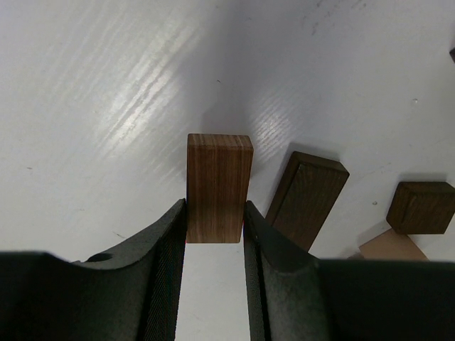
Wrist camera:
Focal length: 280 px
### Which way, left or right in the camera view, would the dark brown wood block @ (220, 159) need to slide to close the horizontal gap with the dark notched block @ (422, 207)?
right

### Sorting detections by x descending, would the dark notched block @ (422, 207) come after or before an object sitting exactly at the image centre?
before

